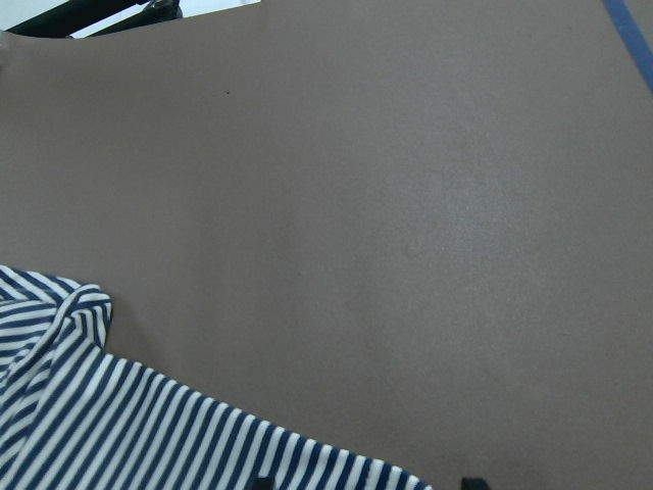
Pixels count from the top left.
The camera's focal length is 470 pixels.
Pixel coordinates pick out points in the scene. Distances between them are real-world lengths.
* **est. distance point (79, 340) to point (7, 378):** 3.2 centimeters
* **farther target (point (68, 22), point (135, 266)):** point (68, 22)
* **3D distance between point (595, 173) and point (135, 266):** 21.5 centimeters
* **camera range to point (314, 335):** 19.3 centimeters
